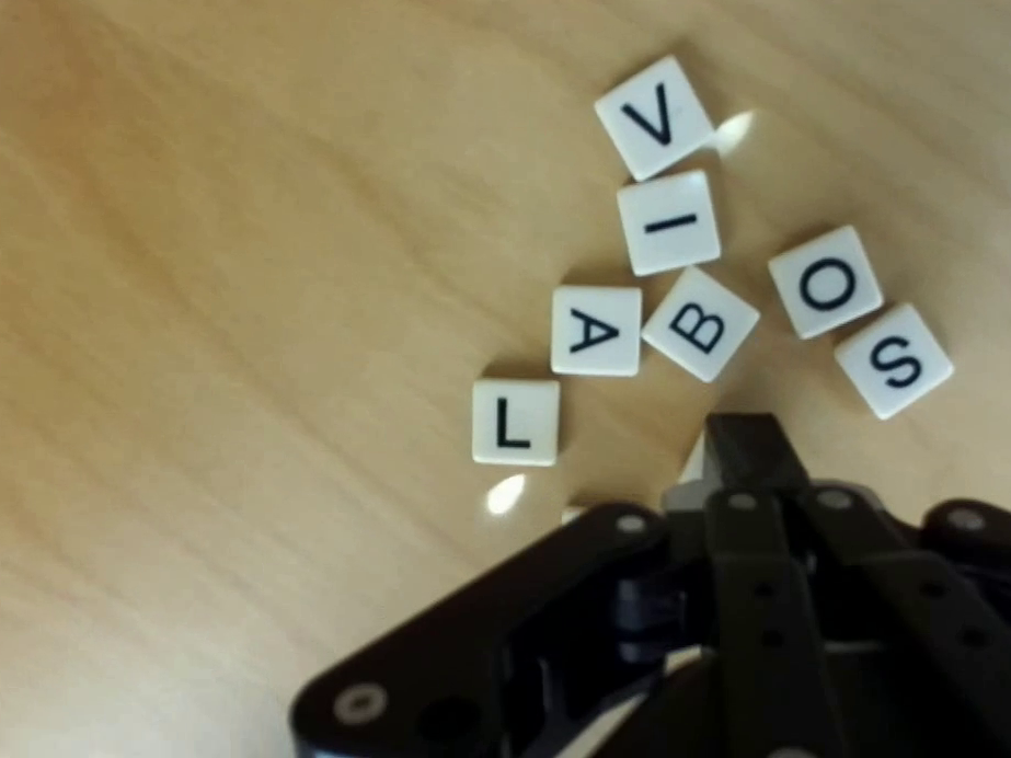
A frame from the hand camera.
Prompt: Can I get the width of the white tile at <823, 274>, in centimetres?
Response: Something like 1.9 centimetres.

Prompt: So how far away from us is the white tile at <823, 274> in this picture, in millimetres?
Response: It's 166 millimetres away.

